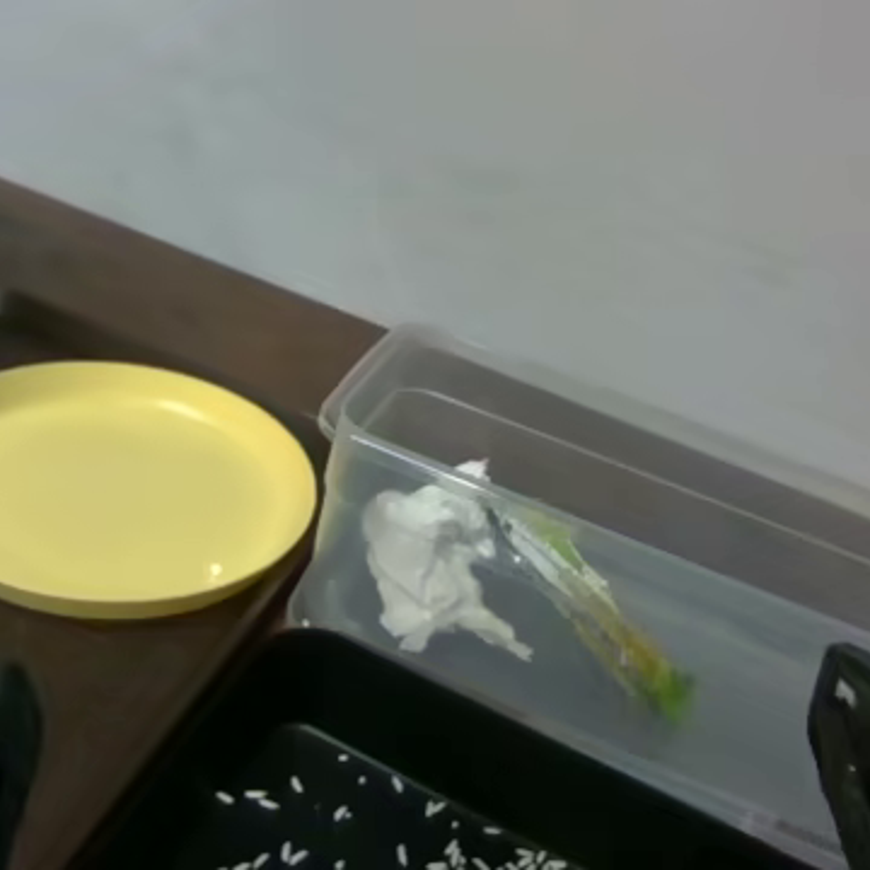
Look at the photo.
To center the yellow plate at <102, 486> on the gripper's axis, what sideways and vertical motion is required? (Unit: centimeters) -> To line the gripper up with the yellow plate at <102, 486> in its own frame, it should move 14.7 centimeters to the left and 10.7 centimeters down.
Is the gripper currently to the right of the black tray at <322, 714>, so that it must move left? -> Yes
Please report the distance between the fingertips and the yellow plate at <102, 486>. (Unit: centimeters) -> Measured from the fingertips, the yellow plate at <102, 486> is 31.3 centimeters away.
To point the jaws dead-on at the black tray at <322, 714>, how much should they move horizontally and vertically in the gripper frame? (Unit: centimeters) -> In the end effector's frame, pointing the fingers straight at the black tray at <322, 714> calls for a shift of 3.3 centimeters to the left and 14.4 centimeters down.
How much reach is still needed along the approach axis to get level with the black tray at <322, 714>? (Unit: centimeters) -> Ignoring sideways offset, the black tray at <322, 714> is ahead of the fingertips along the gripper's axis by 14.8 centimeters.
